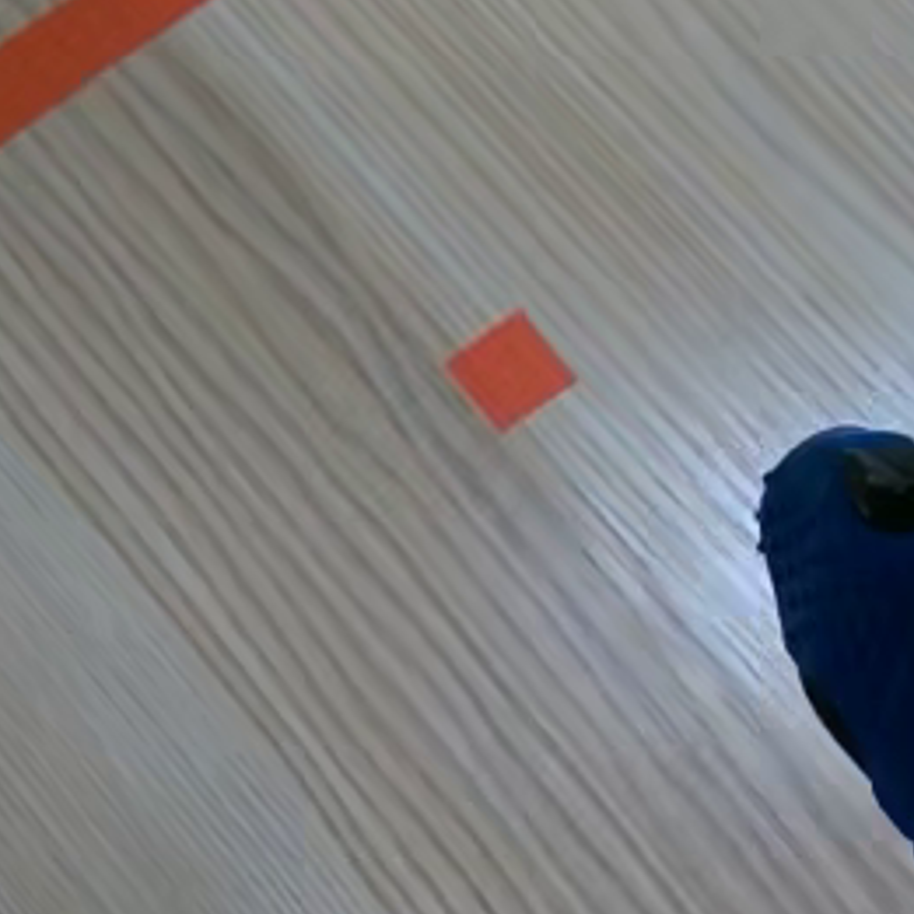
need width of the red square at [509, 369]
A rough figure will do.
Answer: 0.02 meters
